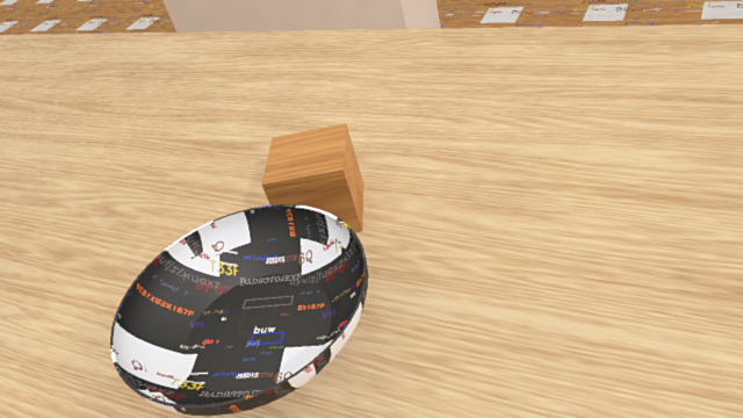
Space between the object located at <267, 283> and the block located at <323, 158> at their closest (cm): 0.5
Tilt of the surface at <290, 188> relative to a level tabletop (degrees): 90
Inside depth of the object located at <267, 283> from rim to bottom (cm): 2.8
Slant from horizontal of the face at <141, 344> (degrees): 50
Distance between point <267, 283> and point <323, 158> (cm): 7.2
